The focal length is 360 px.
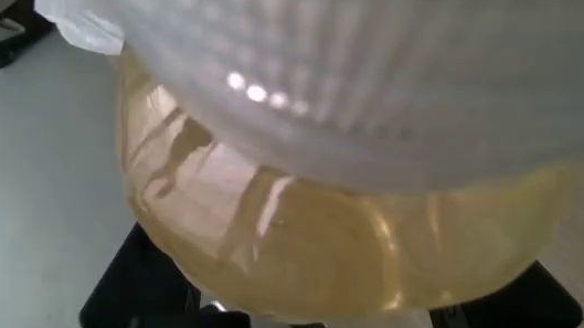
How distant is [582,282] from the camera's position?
30.8cm

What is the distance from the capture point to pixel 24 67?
66.92 inches

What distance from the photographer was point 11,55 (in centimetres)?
165.7

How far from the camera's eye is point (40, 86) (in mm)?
1624

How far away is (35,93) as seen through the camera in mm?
1609

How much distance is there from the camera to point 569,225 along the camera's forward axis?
32.8 centimetres

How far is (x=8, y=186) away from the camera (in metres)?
1.402

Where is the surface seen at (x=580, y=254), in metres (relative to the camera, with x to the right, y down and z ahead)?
(0.241, 0.076, 0.317)

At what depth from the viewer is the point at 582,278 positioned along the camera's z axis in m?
0.309

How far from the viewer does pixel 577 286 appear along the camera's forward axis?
30.7cm
